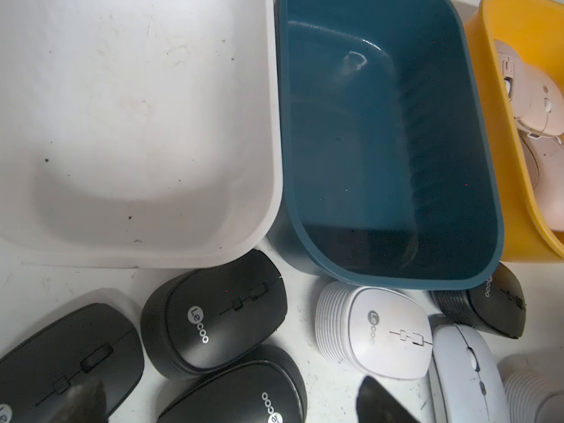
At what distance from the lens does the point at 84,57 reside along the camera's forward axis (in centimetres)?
20.4

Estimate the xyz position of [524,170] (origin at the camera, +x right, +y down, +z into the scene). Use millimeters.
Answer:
(179, -28, 265)

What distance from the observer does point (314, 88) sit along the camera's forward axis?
28.6 cm

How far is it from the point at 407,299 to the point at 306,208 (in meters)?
0.099

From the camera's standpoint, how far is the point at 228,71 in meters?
0.251

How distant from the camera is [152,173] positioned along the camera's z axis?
0.673ft

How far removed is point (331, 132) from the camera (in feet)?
0.921

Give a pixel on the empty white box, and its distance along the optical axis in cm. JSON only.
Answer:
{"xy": [117, 119], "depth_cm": 20.4}

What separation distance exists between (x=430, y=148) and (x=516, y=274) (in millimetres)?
151

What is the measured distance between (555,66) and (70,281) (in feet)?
1.677

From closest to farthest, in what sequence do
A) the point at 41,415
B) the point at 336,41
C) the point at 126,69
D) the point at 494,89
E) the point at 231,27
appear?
the point at 41,415 → the point at 126,69 → the point at 231,27 → the point at 494,89 → the point at 336,41

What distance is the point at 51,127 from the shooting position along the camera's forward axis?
0.602ft

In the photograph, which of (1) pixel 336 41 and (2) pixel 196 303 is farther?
(1) pixel 336 41

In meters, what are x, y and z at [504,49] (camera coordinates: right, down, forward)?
(0.205, -0.143, 0.331)

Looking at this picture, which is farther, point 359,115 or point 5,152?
point 359,115

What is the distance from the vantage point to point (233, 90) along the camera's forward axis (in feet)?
0.806

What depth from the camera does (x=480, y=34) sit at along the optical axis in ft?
0.985

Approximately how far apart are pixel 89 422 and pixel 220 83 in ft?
0.758
